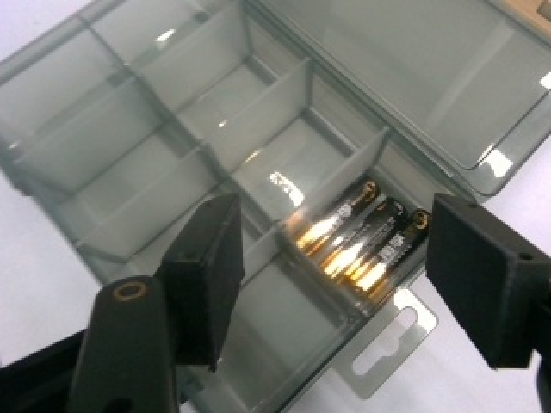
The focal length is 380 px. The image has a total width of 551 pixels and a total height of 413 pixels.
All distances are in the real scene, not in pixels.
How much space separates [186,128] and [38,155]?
64 mm

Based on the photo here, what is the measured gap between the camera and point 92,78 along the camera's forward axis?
21.2cm

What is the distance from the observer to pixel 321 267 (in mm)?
168

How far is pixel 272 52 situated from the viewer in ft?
0.700

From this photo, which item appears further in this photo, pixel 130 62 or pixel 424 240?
pixel 130 62

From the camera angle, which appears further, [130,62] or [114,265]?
[130,62]

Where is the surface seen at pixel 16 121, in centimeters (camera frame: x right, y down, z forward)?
(-13.0, -4.3, 19.7)

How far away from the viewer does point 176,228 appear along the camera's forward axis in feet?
0.628

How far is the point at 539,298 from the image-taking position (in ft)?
0.218

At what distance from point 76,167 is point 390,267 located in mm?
156

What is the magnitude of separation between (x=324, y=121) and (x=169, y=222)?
0.316ft

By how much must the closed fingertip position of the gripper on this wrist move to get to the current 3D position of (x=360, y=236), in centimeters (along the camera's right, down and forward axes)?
(2.3, 0.7, 5.7)

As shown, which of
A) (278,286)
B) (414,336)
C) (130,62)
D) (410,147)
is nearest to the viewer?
(414,336)

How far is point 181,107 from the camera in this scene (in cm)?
20.9

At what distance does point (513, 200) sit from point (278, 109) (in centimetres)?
12.8

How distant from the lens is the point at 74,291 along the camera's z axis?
18.9cm

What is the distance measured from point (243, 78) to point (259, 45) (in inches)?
0.78

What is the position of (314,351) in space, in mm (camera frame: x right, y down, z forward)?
(18, 66, 167)

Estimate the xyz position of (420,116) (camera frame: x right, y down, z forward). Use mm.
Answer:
(79, -49, 198)

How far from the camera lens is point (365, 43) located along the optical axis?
21.4 centimetres

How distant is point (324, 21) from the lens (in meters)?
0.220

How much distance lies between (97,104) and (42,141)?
28 millimetres

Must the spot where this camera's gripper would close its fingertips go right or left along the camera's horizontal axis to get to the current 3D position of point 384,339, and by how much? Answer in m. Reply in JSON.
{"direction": "right", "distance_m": 0.025}

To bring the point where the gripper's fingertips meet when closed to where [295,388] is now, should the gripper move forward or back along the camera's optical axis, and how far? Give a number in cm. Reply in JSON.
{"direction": "forward", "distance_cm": 2.8}

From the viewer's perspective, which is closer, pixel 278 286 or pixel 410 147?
pixel 410 147

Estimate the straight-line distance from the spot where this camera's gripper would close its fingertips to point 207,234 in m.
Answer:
0.044

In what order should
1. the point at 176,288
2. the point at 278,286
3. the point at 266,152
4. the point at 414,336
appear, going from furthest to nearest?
the point at 266,152 → the point at 278,286 → the point at 414,336 → the point at 176,288
